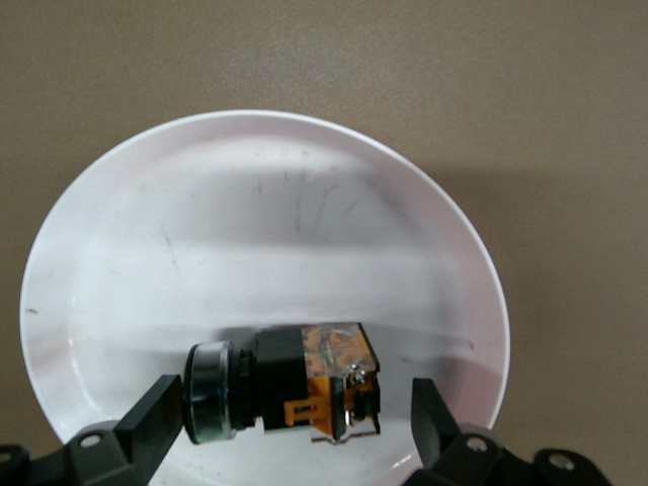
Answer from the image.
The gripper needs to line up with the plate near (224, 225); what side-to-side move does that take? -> Should be 0.029m left.
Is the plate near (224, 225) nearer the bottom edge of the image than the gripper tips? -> No.
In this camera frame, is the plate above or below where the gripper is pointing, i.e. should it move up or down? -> Up, in the image.
